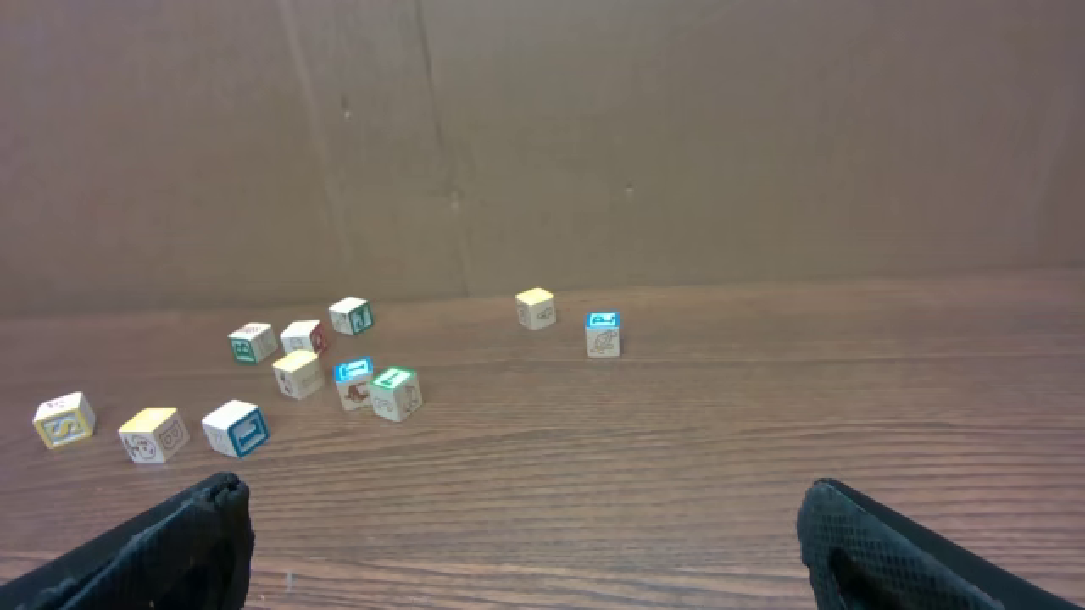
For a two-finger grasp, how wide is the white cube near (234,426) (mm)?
about 43 mm
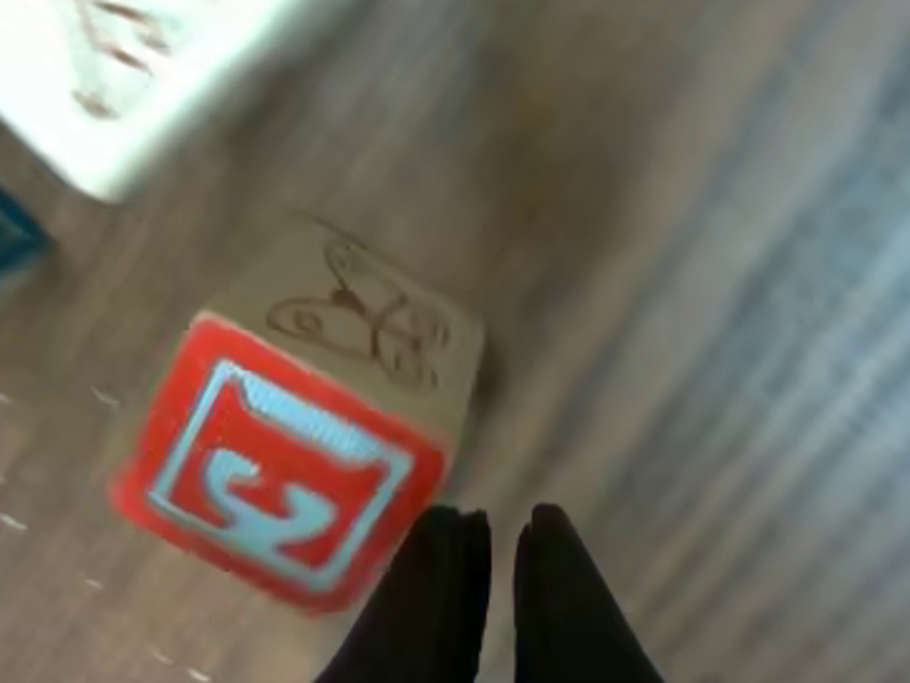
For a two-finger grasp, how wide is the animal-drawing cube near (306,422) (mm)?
about 30 mm
